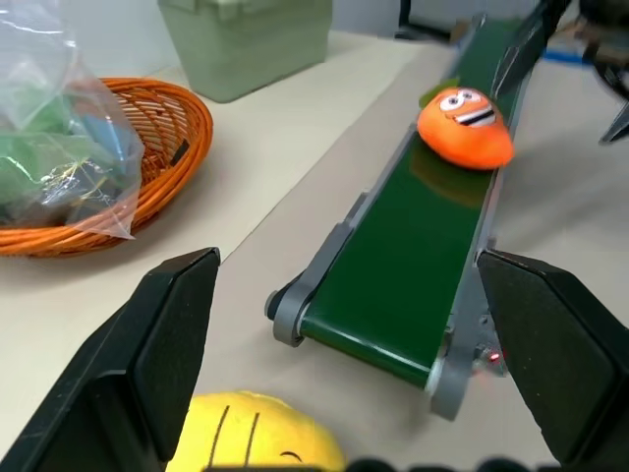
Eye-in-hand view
So is point (597, 436) further from the camera than 14 centimeters, would you say? Reply YES or NO.
Answer: NO
Measured from the camera, is point (166, 239) farther than the orange toy at (464, 129)? Reply YES or NO.
Answer: YES
Quick one: depth of point (229, 445) in centimeters?
Answer: I'd estimate 19.3 centimeters.
Judging from the image, how far is point (166, 239) from the orange toy at (464, 129) in centimeters?
Answer: Around 28.3 centimeters, point to point.
I'm wondering how far point (64, 234) is from point (240, 207). (Unit: centimeters)
Answer: 16.0 centimeters or so.
Can you tell how far point (64, 234) is from the camera in centimeters?
Answer: Approximately 29.5 centimeters.
From where this photo was taken, how far away is point (288, 184) in centimeters?
Answer: I'd estimate 43.0 centimeters.
Quick one: depth of point (369, 346) in centimeters?
Answer: 21.7 centimeters.
